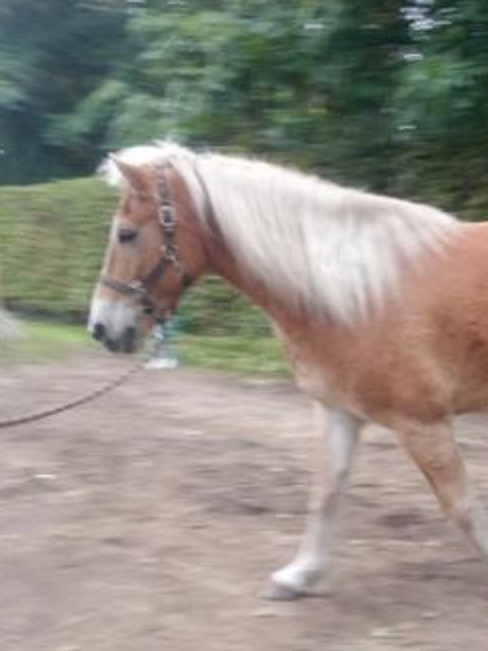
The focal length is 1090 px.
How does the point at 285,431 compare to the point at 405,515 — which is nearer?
the point at 405,515

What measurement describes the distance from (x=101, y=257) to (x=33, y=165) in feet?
31.5

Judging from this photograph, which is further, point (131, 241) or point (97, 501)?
point (97, 501)

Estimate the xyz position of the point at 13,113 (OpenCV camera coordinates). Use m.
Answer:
(-4.85, -4.46, 23.95)

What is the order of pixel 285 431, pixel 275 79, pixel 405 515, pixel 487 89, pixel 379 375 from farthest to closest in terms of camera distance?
pixel 275 79
pixel 487 89
pixel 285 431
pixel 405 515
pixel 379 375

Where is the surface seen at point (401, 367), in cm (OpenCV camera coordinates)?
(59, 16, 406)

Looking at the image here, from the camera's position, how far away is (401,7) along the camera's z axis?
11.5 metres

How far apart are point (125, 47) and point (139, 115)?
10070mm

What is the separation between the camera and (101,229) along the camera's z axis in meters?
15.4

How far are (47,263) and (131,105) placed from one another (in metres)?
3.21

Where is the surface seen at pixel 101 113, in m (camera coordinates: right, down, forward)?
(-2.68, -3.99, 21.27)

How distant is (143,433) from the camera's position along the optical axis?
7682mm

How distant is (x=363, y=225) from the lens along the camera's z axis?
4.32m

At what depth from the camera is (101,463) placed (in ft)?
22.2

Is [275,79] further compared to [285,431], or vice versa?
[275,79]

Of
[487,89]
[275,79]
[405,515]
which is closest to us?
[405,515]

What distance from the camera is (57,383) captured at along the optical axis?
1031cm

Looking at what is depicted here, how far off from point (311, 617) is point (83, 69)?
21771mm

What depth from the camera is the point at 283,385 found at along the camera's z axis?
10220 millimetres

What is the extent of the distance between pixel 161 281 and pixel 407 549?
1.66 metres

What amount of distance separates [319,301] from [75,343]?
956 cm

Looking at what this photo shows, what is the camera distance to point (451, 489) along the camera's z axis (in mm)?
4051

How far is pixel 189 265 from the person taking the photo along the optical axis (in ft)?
14.6
